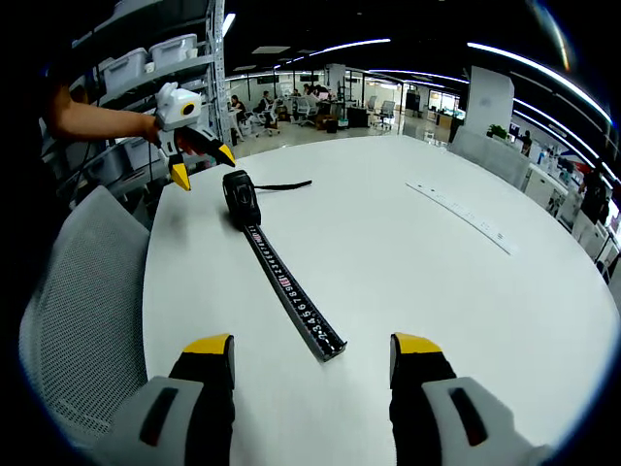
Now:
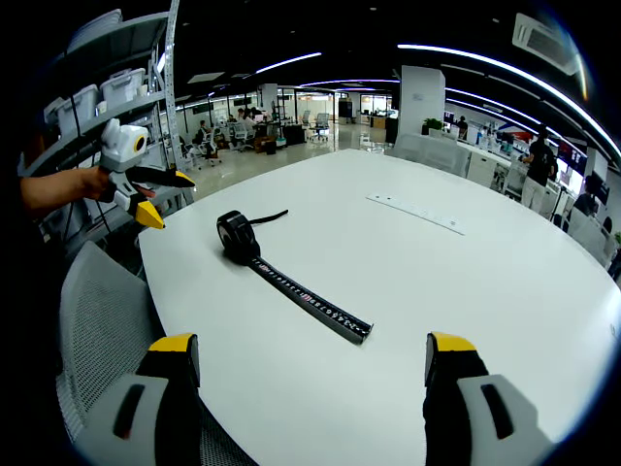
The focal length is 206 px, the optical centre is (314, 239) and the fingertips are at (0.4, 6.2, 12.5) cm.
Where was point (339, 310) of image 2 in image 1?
[314, 309]
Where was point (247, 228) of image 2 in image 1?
[248, 190]
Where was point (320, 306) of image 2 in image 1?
[295, 297]
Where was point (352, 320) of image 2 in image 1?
[324, 328]
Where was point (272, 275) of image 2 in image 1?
[261, 246]
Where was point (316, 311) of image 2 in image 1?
[287, 301]
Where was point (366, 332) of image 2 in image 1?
[335, 350]
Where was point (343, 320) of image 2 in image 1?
[314, 324]
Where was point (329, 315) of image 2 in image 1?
[300, 311]
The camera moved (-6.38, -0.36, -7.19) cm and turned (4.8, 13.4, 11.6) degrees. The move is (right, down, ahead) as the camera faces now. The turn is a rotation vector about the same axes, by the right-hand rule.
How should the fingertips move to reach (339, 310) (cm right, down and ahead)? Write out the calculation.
Same point in image 1: (314, 309)
Lens distortion: small
Without the rotation = (314, 309) rotated by (-4.8, -13.4, -11.6) degrees = (281, 334)
Shift in x = 281 - 339 = -58 px
Pixels from centre = 281 - 314 = -33 px
Depth = (focal length * move right - pixels from centre * move ahead) / shift = (206 * (-6.38) - (-33) * (-7.19)) / (-58) = (-1314.28 - 237.27) / (-58) = -1551.55 / (-58) = 26.8 cm
Right of the camera: about 3.3 cm
Down from the camera: about 9.6 cm
From the fingertips = (right, down, depth) - fingertips = (3.3, 9.6, 26.8) - (0.4, 6.2, 12.5) = (2.9, 3.4, 14.3) cm
Is that point where the fingertips would close? no
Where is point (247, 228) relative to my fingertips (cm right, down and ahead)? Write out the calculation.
Same point in image 1: (248, 190)
Lens distortion: small
Without the rotation = (248, 190) rotated by (-4.8, -13.4, -11.6) degrees = (183, 224)
Shift in x = 183 - 247 = -64 px
Pixels from centre = 183 - 314 = -131 px
Depth = (focal length * move right - pixels from centre * move ahead) / shift = (206 * (-6.38) - (-131) * (-7.19)) / (-64) = (-1314.28 - 941.89) / (-64) = -2256.17 / (-64) = 35.3 cm
Right of the camera: about -11.9 cm
Down from the camera: about -2.0 cm
From the fingertips = (right, down, depth) - fingertips = (-11.9, -2.0, 35.3) - (0.4, 6.2, 12.5) = (-12.3, -8.2, 22.8) cm
Is that point where the fingertips would close? no
